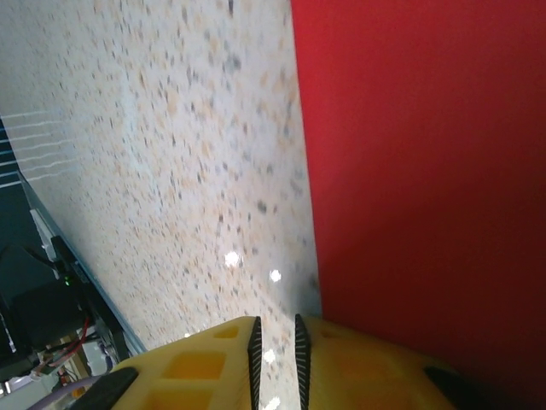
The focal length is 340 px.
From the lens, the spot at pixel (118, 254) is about 23.0 cm away.
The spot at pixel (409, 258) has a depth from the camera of 6.2 cm.
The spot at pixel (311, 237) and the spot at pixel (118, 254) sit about 19.2 cm from each other.
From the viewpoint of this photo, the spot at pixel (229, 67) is 8.2 cm away.
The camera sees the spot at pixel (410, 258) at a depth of 6.2 cm.
